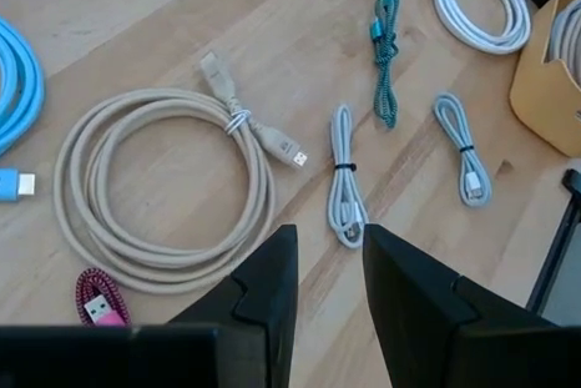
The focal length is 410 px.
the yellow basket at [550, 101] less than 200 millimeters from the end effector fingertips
nope
